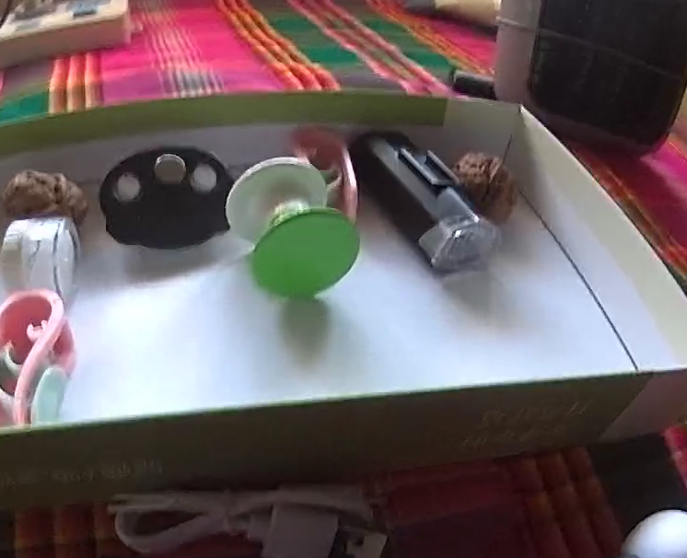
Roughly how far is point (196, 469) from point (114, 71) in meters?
0.29

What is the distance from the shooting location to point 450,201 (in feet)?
0.65

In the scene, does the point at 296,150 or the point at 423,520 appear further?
the point at 296,150

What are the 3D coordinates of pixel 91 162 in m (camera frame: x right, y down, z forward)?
(-0.096, -0.051, 0.209)

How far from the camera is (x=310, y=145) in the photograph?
222mm

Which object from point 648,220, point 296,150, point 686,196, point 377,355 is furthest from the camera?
point 686,196

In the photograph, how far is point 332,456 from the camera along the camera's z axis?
0.412ft

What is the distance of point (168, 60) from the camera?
0.34 m

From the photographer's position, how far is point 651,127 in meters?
0.30

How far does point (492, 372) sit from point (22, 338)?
139 mm

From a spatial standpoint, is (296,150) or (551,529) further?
(296,150)

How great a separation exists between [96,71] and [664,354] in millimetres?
333

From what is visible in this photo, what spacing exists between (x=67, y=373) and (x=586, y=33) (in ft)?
0.98

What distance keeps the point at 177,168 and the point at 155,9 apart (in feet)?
1.12

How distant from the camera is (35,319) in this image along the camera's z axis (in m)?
0.14

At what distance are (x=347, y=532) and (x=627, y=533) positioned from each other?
0.09 meters

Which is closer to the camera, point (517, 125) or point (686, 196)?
point (517, 125)

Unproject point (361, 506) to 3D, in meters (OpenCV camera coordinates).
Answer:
(0.005, 0.050, 0.121)

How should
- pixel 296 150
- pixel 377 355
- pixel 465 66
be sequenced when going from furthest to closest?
pixel 465 66, pixel 296 150, pixel 377 355

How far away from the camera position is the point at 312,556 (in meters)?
0.12

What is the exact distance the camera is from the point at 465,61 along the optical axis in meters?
0.41

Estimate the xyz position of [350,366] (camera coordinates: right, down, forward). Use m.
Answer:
(0.002, 0.025, 0.163)

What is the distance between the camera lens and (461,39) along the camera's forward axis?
45.7 centimetres
